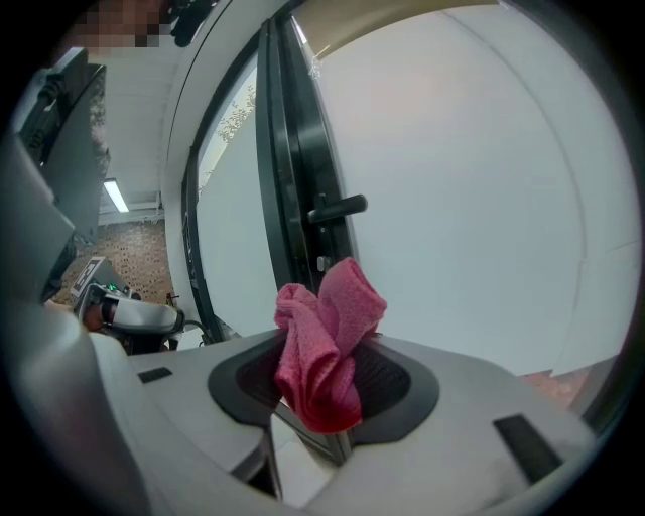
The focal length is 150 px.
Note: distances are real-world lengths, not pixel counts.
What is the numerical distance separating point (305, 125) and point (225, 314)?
1.34 metres

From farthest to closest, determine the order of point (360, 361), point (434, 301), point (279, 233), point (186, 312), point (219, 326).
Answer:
point (186, 312) > point (219, 326) > point (279, 233) > point (434, 301) > point (360, 361)

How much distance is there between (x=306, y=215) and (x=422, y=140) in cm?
27.4

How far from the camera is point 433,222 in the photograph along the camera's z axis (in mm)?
229

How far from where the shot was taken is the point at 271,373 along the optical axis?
7.4 cm

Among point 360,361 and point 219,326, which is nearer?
point 360,361

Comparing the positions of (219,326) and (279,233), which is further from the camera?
(219,326)

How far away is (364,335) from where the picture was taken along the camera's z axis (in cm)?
8.9

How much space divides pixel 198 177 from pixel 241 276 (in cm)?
169.1

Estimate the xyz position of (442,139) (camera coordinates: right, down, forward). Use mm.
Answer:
(214, -212, 192)

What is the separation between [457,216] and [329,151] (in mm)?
284

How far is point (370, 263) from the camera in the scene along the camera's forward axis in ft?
0.99

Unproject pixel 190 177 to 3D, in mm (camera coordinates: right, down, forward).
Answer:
(-1658, -975, 1401)

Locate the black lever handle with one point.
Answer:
(339, 210)

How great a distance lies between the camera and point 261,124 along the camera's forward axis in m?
0.34

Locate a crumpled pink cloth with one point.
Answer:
(324,343)

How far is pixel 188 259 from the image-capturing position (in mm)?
1789

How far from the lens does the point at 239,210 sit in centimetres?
66.1

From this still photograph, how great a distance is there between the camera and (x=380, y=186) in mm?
272
